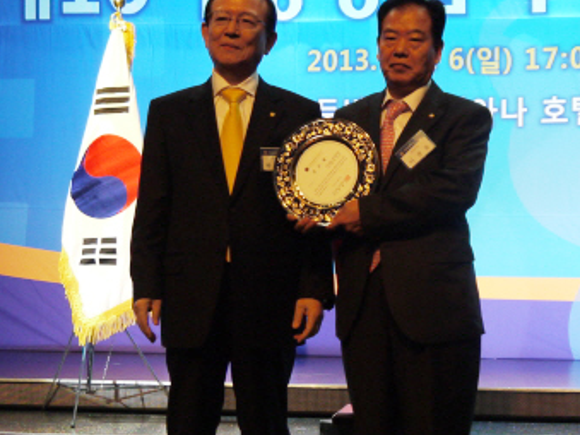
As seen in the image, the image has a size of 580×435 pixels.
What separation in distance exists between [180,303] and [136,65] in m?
4.08

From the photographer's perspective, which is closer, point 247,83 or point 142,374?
point 247,83

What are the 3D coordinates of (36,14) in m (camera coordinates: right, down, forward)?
(-1.52, -1.22, 6.27)

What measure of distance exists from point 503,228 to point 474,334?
3.53 meters

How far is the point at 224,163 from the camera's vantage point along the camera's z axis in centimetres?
234

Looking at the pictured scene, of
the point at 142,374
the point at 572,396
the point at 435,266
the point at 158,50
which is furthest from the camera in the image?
the point at 158,50

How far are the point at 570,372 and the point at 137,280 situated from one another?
3.20 metres

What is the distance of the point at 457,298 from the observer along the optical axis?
2163mm

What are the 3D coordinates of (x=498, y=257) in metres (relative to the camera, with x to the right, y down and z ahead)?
(1.18, 0.23, 5.64)

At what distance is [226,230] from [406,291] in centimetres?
43

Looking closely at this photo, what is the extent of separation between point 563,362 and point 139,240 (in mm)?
3708

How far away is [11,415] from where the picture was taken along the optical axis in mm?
4536

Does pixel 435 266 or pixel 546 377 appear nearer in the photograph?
pixel 435 266

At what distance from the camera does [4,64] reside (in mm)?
6306

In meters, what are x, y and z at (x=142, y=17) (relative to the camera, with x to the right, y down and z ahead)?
(-0.87, -1.19, 6.15)

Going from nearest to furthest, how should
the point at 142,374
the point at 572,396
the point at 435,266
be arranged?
the point at 435,266 → the point at 572,396 → the point at 142,374

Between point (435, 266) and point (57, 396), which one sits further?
point (57, 396)

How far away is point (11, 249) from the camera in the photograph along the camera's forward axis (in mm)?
6239

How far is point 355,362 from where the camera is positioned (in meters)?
2.24

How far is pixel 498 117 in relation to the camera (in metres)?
5.65

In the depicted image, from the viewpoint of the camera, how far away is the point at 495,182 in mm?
5643

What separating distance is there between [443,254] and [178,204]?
0.62 meters

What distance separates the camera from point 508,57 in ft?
18.6
